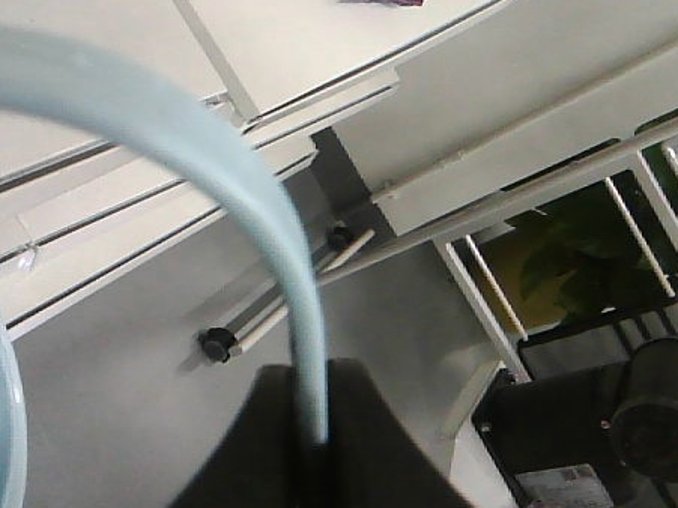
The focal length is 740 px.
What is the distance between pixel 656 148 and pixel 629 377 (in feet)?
2.352

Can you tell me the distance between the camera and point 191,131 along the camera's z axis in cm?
8.8

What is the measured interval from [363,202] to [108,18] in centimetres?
130.9

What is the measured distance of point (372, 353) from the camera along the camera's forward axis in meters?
1.727

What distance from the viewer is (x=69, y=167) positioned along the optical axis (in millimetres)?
427

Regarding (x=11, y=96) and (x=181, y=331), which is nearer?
(x=11, y=96)

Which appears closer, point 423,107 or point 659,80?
point 659,80

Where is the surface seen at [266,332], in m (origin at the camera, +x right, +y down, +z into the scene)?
(-0.142, 0.154, 1.471)

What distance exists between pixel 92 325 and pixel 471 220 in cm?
65.3

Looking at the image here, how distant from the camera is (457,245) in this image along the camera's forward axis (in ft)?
4.506

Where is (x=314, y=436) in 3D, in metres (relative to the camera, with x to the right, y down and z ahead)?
(-0.003, 0.024, 0.100)

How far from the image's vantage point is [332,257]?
5.601ft

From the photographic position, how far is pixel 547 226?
1.840 meters

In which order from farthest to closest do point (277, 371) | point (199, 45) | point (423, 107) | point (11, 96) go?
1. point (423, 107)
2. point (199, 45)
3. point (277, 371)
4. point (11, 96)

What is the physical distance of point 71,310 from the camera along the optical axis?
1.142 m

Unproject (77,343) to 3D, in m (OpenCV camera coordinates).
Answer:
(-0.400, 0.137, 1.142)

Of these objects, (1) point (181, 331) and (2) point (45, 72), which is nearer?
(2) point (45, 72)

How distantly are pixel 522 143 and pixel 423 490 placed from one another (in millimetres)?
1530

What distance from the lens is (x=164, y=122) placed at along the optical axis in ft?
0.282

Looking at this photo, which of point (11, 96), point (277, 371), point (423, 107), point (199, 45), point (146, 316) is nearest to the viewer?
point (11, 96)

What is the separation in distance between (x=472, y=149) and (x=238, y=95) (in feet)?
3.616

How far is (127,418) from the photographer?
1173 millimetres

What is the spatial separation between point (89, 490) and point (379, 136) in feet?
3.247
